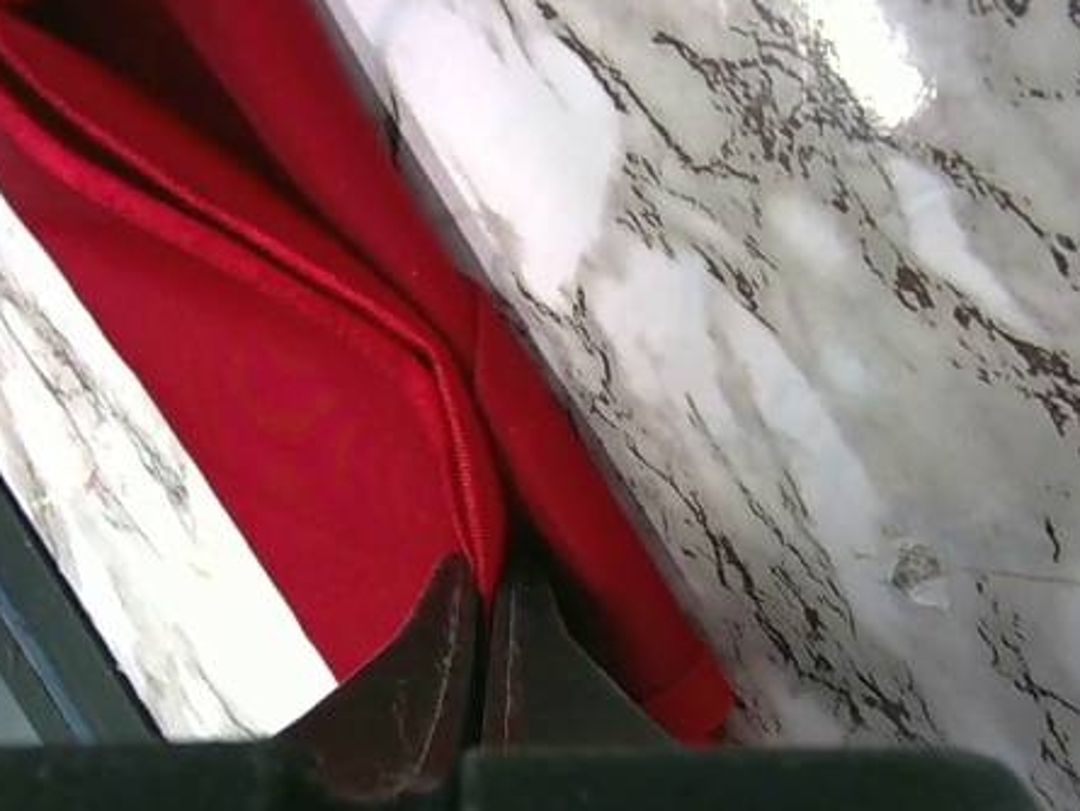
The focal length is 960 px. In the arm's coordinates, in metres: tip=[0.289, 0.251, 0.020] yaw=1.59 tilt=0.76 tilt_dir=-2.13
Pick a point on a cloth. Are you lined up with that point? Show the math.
Cloth: pixel (132, 52)
Where the gripper would land if lowered vertically: (528, 555)
Offset right in the image ≈ -0.071 m
Offset up in the image ≈ 0.074 m
Image right, in the arm's axes = (cos(yaw), sin(yaw)) = (cos(1.59), sin(1.59)) = (-0.019, 1.000)
Image up, in the arm's axes = (-sin(yaw), cos(yaw)) = (-1.000, -0.019)
Move = offset right · image right + offset up · image up = -0.071 · (-0.019, 1.000) + 0.074 · (-1.000, -0.019) = (-0.073, -0.072) m
Goal = tip + move = (0.289, 0.251) + (-0.073, -0.072) = (0.216, 0.179) m
Length of the move = √((-0.073)² + (-0.072)²) = 0.103 m
Lined up (within 0.02 m)? 0.103 ≥ 0.02, so no
